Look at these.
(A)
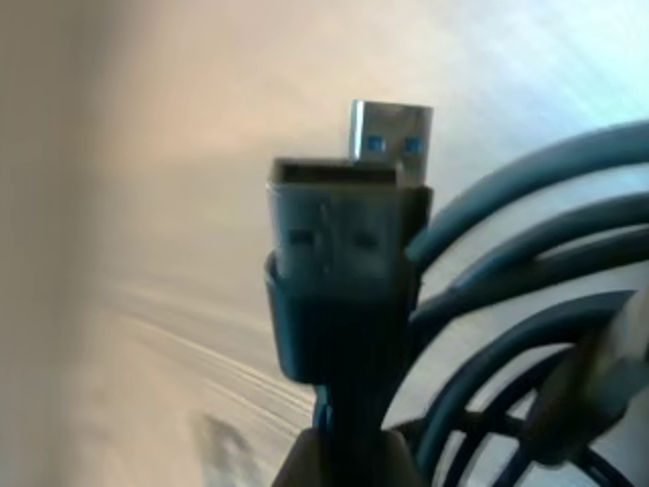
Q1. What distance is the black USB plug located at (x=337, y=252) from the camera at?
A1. Its depth is about 8.1cm.

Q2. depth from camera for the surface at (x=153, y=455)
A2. That's 40.1cm.

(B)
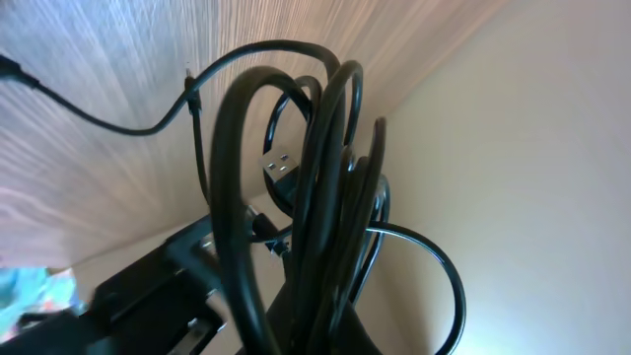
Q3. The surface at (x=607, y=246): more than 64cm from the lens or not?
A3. nope

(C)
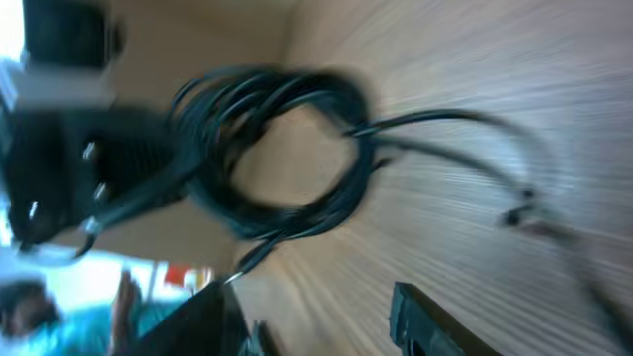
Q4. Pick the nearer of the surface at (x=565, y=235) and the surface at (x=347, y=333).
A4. The surface at (x=565, y=235), by the look of it.

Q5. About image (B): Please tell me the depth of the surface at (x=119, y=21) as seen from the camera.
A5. Close to 19.8cm.

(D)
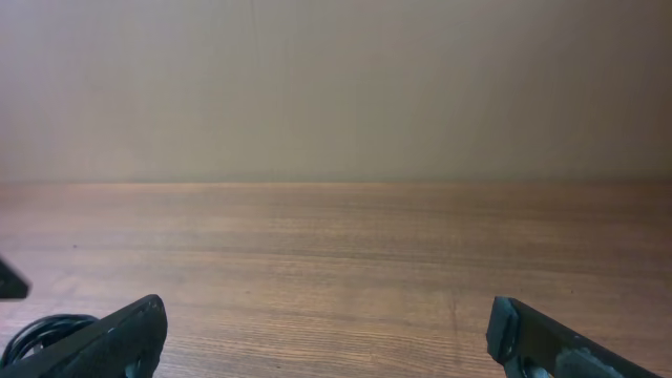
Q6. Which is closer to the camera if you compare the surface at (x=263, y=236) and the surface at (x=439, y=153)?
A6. I'd say the surface at (x=263, y=236).

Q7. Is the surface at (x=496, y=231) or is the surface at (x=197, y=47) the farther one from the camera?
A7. The surface at (x=197, y=47) sits farther back.

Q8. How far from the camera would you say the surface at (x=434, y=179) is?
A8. Estimated at 61.8cm.

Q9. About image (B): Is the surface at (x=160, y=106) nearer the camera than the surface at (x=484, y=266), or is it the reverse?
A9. The surface at (x=160, y=106) is closer.

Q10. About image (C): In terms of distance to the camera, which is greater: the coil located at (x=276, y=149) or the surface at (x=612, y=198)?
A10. It would be the coil located at (x=276, y=149).

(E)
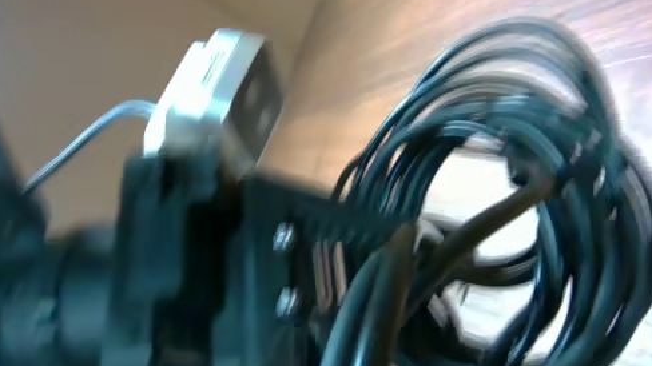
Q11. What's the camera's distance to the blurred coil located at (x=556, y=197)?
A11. It's roughly 12.5cm from the lens.

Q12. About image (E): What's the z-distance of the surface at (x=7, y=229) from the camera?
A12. 14.5cm.

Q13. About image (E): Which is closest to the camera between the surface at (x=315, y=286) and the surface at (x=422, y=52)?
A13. Pretty sure it's the surface at (x=315, y=286).

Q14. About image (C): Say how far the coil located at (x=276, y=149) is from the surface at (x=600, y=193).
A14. I'd say 63.6cm.

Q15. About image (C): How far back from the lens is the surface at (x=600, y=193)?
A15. Roughly 15.9cm from the viewpoint.

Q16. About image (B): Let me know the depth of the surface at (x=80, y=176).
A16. Depth: 36.8cm.

